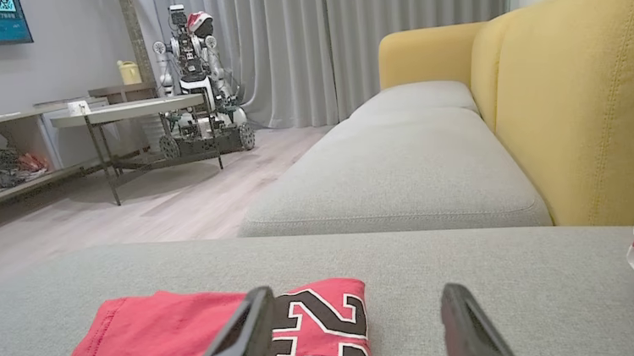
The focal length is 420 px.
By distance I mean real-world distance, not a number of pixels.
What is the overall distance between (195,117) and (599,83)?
115.96 inches

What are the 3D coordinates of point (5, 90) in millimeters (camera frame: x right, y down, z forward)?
(-1780, -490, 2638)

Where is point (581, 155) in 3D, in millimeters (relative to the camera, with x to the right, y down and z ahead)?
(382, -35, 593)

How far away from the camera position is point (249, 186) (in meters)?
2.275

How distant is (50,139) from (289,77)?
2.082 meters

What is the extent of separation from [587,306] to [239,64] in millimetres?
4094

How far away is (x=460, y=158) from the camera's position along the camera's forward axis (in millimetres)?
853

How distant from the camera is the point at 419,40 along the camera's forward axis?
2.806 m

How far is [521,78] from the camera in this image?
3.451ft

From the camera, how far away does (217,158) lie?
309.7 cm

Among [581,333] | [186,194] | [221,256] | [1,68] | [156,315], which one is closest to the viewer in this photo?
[581,333]

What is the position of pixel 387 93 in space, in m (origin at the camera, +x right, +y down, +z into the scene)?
(0.389, -0.454, 2.406)

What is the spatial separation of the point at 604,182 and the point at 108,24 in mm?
3764

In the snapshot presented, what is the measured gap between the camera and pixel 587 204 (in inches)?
23.01

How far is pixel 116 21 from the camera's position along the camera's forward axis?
3.636m

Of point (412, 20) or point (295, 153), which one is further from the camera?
point (412, 20)

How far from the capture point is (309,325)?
0.268 meters

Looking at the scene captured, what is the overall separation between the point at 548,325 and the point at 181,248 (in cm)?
45.4

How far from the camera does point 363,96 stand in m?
3.902

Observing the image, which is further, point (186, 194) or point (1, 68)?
point (1, 68)

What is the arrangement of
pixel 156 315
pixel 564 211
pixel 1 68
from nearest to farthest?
pixel 156 315 → pixel 564 211 → pixel 1 68

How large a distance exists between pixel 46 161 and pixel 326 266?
8.544 feet

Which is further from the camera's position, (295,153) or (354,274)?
(295,153)
